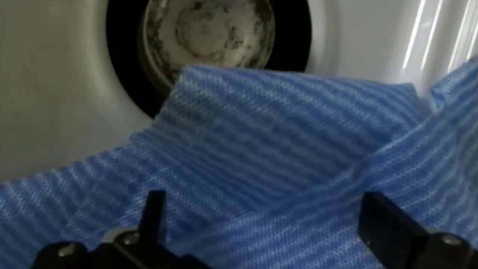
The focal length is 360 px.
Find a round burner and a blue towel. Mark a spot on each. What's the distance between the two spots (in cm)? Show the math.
Round burner: at (198, 23), depth ≈ 16.4 cm
Blue towel: at (266, 147), depth ≈ 15.2 cm
Offset across the image ≈ 6.3 cm
Depth offset = 16.4 - 15.2 = 1.2 cm
Distance = √(offset across the image² + depth offset²) = √(6.3² + 1.2²) = 6.4 cm
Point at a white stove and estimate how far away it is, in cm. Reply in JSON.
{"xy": [6, 102], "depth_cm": 16.7}
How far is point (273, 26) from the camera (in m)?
0.17
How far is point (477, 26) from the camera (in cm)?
16.8
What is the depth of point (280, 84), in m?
0.14
